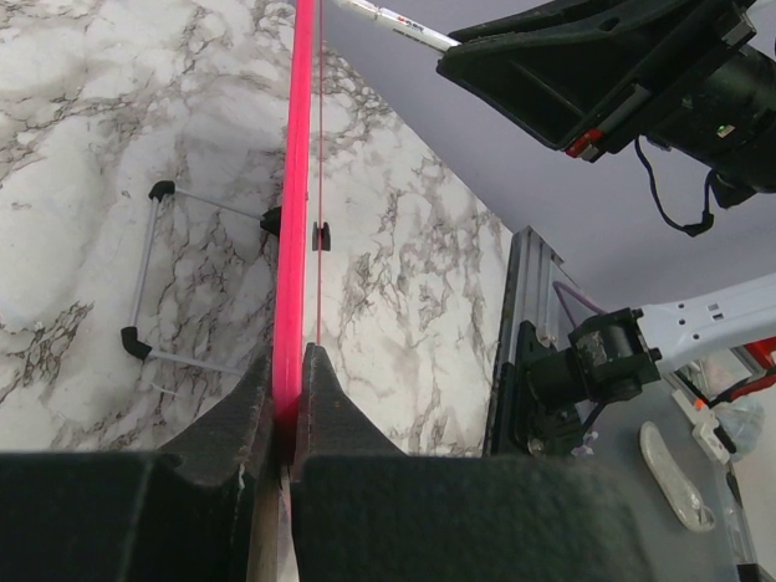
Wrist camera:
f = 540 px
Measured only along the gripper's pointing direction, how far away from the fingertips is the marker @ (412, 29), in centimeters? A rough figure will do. Around 20 centimeters to go.
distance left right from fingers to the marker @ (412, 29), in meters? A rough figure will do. Should be 0.06 meters to the right.
